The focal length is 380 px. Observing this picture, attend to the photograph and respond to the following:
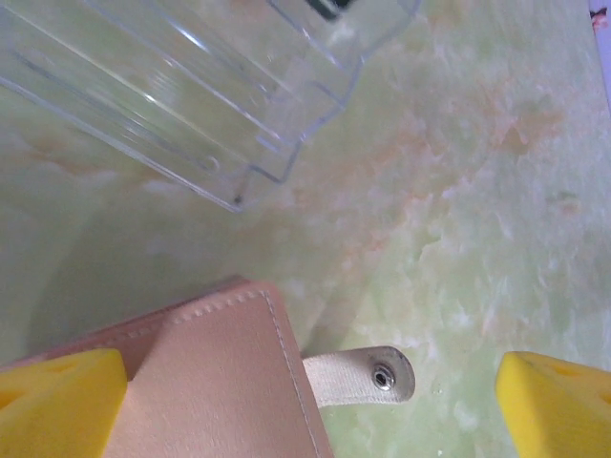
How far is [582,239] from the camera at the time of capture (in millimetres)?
370

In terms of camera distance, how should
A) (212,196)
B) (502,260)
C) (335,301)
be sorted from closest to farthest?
(212,196) < (335,301) < (502,260)

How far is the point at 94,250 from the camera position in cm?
12.1

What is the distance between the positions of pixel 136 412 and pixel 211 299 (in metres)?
0.03

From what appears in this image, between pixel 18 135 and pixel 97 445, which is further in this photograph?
pixel 18 135

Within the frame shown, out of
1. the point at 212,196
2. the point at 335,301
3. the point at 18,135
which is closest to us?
the point at 18,135

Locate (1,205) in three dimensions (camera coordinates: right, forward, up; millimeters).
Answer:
(-89, 109, 7)

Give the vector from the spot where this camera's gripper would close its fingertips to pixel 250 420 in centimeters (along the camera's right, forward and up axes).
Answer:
(-1.5, 0.3, -2.1)

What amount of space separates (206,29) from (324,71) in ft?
0.20

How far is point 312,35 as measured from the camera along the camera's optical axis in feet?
0.62

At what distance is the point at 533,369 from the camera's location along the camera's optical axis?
8.1 centimetres

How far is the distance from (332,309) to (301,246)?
3.3 cm

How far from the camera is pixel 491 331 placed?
0.821ft

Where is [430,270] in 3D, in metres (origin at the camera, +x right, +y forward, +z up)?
(0.073, 0.221, -0.025)

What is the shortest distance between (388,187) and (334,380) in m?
0.11

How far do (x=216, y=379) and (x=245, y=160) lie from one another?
3.57 inches

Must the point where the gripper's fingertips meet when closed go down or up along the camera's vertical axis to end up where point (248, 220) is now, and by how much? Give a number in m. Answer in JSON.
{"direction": "up", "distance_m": 0.033}

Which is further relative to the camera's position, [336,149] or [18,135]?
[336,149]

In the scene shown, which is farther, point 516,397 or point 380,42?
point 380,42

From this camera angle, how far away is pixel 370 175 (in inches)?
7.94

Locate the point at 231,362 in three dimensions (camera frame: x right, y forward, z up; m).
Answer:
(-0.020, 0.099, -0.035)

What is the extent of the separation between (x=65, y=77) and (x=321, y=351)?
0.14m

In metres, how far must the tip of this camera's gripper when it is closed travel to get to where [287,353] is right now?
0.009

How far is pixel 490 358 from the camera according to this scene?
24.6 cm

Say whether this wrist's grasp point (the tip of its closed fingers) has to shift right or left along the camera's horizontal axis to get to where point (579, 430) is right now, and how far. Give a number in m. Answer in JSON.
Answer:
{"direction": "right", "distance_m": 0.049}

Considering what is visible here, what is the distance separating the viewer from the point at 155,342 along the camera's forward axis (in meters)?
0.10

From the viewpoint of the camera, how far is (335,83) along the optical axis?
0.20 meters
